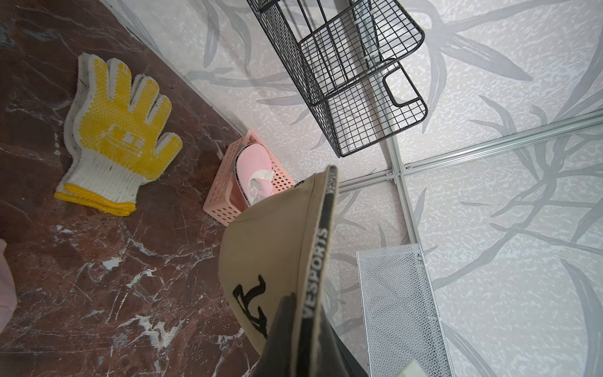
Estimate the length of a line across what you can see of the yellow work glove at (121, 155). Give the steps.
Actual span: about 23.1 cm
Endpoints: (109, 211), (140, 75)
Apparent span = sqrt((140 - 109)^2 + (211 - 75)^2) = 139 px
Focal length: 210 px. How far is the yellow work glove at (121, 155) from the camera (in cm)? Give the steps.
Distance from the camera = focal length * actual span / apparent span = 210 * 23.1 / 139 = 34.9 cm
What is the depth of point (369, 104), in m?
0.560
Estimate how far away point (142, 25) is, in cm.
41.3
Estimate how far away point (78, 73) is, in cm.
30.0
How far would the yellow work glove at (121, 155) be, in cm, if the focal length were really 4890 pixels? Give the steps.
Distance from the camera = focal length * actual span / apparent span = 4890 * 23.1 / 139 = 812.7 cm
